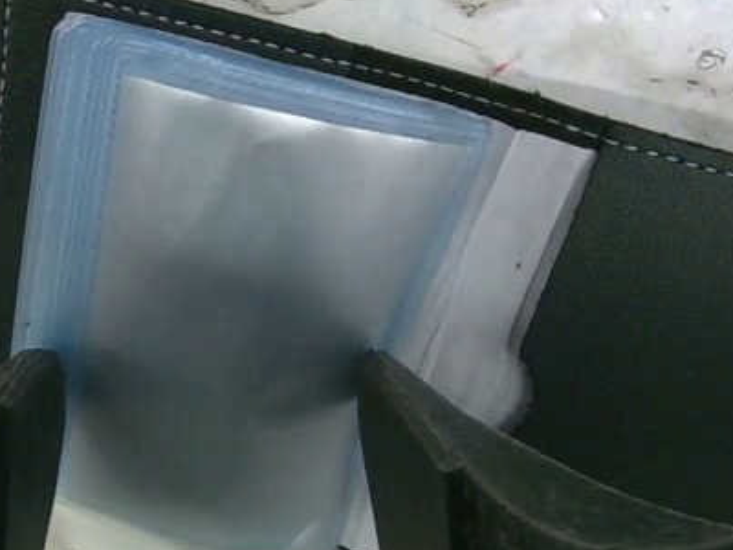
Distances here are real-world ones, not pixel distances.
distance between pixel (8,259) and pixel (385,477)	7.8 cm
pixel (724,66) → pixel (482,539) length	9.7 cm
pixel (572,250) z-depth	14.4 cm
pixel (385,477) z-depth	12.0 cm
